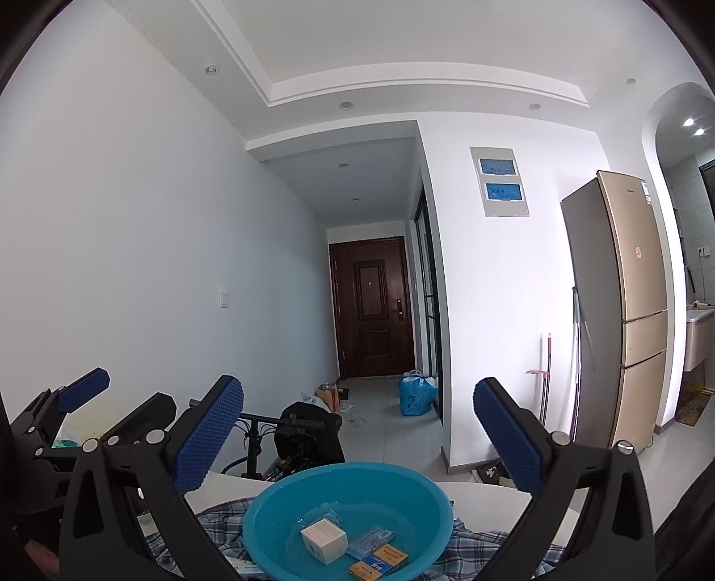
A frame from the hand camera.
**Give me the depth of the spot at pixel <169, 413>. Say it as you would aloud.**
Twelve centimetres

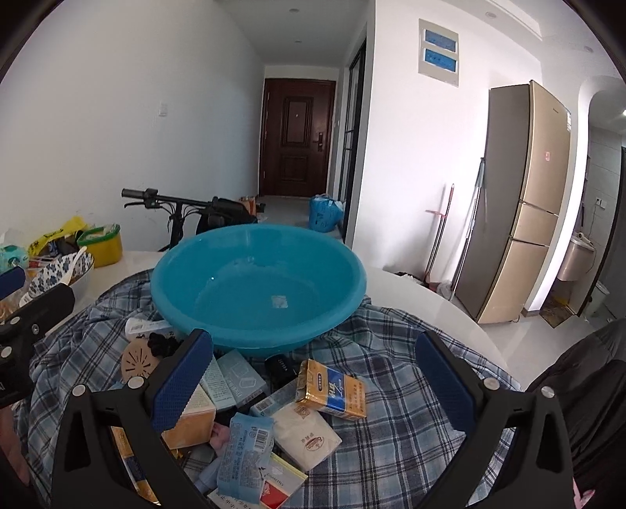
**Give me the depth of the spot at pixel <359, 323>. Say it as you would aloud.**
Thirty-eight centimetres

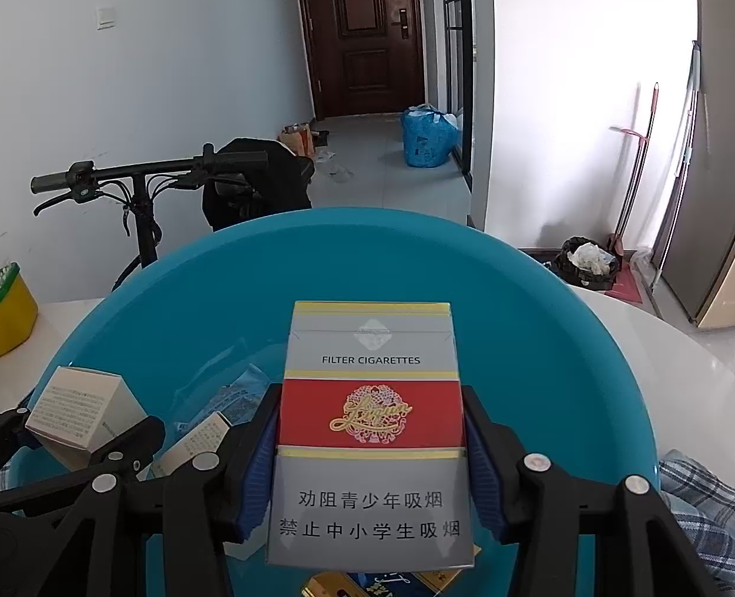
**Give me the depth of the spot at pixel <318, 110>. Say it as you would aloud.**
Three hundred sixty-five centimetres

